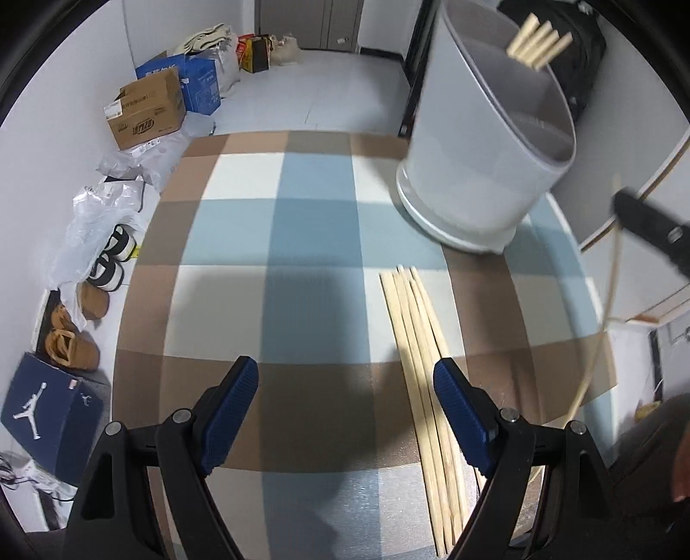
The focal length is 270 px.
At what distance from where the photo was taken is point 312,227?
18.6 centimetres

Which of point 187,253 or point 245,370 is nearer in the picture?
point 245,370

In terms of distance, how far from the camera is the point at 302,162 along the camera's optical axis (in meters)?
0.22

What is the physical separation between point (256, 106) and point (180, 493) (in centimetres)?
136.7

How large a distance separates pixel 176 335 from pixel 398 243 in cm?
16.5

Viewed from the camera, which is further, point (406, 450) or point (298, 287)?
point (298, 287)

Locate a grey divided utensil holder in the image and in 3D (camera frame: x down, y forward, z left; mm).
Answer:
(487, 141), at (-80, 108, -75)

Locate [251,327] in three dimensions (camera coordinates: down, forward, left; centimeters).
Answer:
(2.0, 15.0, 5.5)

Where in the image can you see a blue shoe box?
[46,409]

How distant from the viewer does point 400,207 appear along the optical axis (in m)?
0.21

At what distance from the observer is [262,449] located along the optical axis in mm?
121

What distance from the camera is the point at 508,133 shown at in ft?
0.31

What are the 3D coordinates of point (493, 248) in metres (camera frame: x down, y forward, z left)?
(-0.035, 0.179, -0.113)

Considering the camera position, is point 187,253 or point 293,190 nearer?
point 187,253

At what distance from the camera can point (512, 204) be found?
13.8cm

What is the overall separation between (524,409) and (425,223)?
15.6cm

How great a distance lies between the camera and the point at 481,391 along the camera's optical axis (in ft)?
0.28

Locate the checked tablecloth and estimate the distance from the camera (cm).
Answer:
(302,241), 18.0 cm

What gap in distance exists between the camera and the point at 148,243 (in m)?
0.16

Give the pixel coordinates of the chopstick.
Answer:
(607,301)

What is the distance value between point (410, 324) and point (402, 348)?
0.02 metres

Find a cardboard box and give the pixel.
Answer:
[146, 113]
